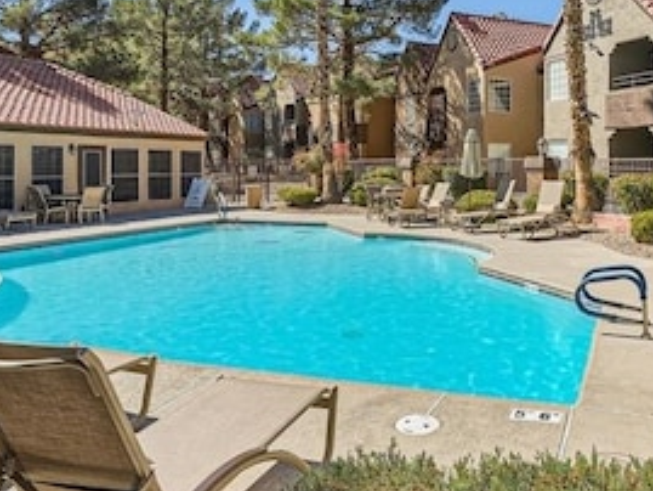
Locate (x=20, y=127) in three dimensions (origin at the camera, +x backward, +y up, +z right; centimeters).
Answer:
(-2124, 369, -895)

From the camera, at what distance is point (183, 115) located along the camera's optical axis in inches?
1602

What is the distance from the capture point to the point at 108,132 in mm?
23564

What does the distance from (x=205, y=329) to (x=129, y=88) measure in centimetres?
3055

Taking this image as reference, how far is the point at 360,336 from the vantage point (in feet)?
31.0

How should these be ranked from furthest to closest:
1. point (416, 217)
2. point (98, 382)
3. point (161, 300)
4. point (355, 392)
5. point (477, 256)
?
point (416, 217) > point (477, 256) > point (161, 300) > point (355, 392) > point (98, 382)

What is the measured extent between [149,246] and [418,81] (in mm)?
19663

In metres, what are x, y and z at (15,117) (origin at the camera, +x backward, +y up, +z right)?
(-21.38, 4.01, -9.15)

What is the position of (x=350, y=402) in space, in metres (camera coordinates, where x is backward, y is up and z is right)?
(-5.35, -1.25, 0.25)

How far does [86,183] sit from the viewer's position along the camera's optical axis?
934 inches

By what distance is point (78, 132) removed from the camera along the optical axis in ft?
74.9

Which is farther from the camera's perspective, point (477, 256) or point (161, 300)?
point (477, 256)

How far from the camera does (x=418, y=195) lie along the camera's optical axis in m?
21.1

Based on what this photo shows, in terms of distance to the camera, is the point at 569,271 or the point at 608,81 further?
the point at 608,81

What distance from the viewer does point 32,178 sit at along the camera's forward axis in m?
22.0

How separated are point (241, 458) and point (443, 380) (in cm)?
473

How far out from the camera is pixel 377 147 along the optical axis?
38599mm

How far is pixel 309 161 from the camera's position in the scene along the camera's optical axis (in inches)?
1141

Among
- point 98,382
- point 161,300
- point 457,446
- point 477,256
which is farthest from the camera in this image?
point 477,256

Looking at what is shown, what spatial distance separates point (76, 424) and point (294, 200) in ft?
78.1

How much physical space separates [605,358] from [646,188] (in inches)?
459

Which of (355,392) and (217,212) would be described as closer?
(355,392)

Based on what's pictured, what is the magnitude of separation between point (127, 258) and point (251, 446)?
45.6ft
